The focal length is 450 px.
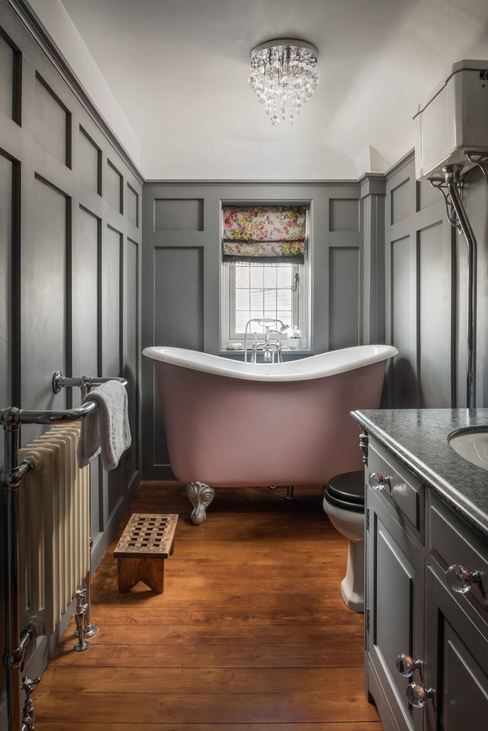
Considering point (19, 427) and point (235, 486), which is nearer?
point (19, 427)

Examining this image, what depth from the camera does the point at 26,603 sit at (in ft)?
3.98

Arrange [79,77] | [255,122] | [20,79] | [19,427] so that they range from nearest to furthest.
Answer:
[19,427] < [20,79] < [79,77] < [255,122]

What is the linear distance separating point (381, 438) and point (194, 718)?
945 mm

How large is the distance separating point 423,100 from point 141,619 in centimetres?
232

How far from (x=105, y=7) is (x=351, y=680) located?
2.53 meters

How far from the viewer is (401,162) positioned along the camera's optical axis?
2734mm

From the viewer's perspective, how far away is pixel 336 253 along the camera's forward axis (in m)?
3.21

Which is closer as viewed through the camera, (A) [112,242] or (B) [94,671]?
(B) [94,671]

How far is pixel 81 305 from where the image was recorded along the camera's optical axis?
6.16 feet

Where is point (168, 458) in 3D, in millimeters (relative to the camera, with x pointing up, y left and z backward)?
(-660, 533, -3207)

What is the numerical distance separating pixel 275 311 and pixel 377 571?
2544mm

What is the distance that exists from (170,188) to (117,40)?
1.21 meters

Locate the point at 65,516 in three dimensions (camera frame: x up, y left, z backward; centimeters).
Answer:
(-43, 51, -129)

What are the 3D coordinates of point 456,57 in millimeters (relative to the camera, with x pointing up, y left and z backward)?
(1292, -890, -1894)

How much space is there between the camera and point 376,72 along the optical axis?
2213 mm

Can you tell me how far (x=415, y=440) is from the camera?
1.02 m

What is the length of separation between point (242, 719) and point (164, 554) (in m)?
0.69

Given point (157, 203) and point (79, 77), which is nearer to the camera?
point (79, 77)

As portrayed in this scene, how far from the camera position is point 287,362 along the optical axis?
10.3 ft

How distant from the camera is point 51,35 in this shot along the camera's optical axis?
152 cm

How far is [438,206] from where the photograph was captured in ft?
7.45

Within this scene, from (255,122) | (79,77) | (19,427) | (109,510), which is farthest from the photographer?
(255,122)
